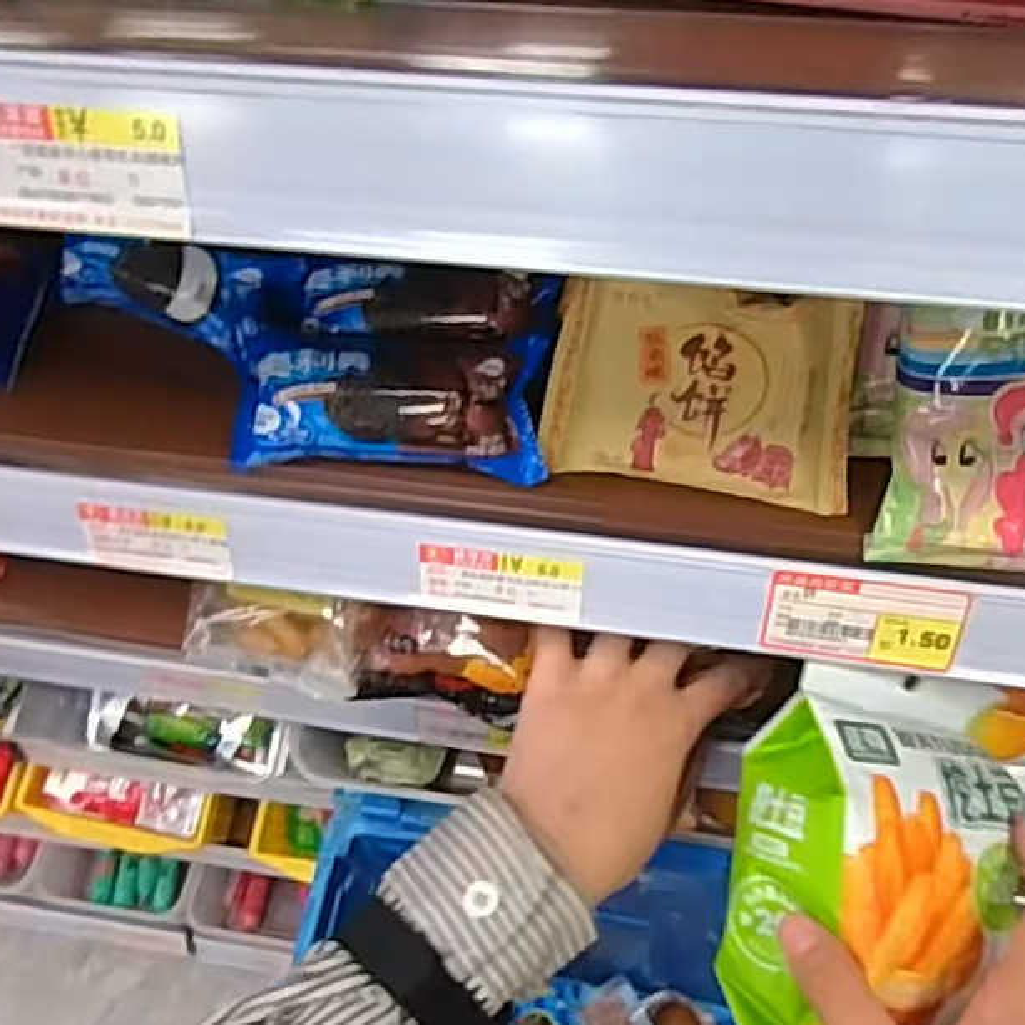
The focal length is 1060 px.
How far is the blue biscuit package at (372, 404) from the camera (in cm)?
40.5
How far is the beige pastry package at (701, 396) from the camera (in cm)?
39.6
